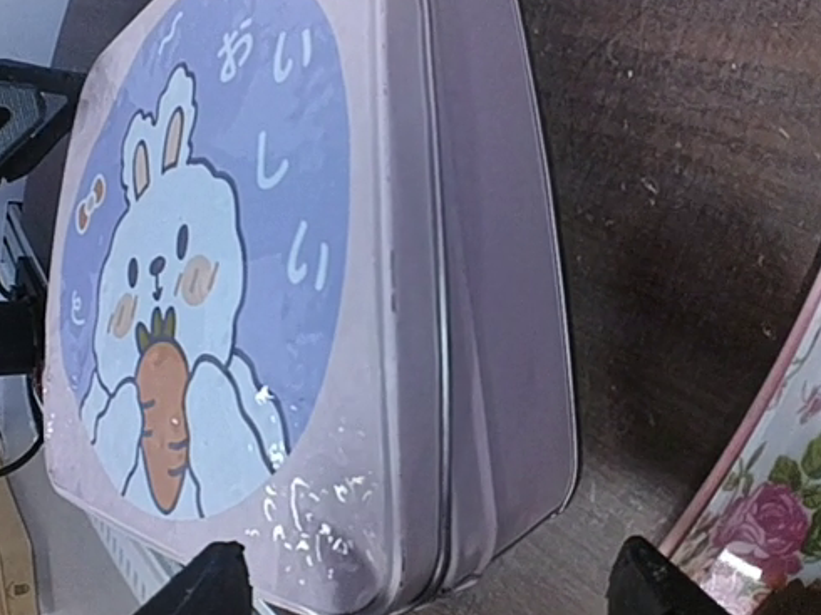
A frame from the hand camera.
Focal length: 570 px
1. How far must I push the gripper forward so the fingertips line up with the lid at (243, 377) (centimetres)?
4
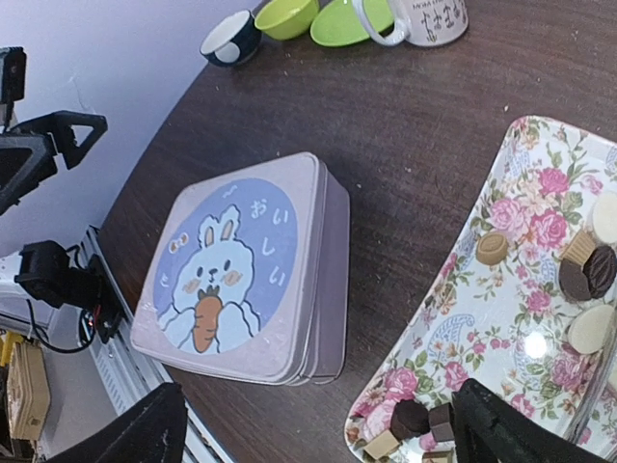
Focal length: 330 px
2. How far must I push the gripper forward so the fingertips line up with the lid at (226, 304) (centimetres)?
14
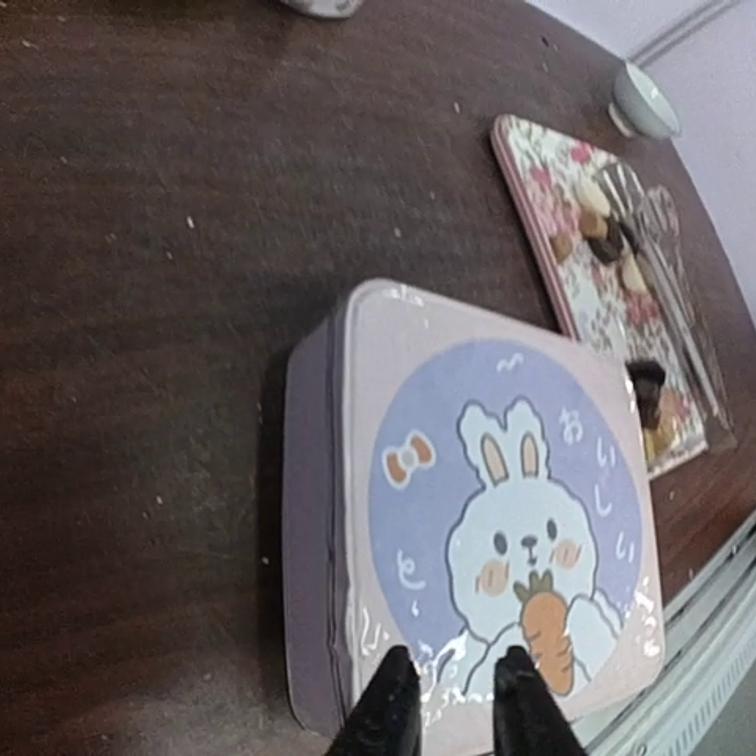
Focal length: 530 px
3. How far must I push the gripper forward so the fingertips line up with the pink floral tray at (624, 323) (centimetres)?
34
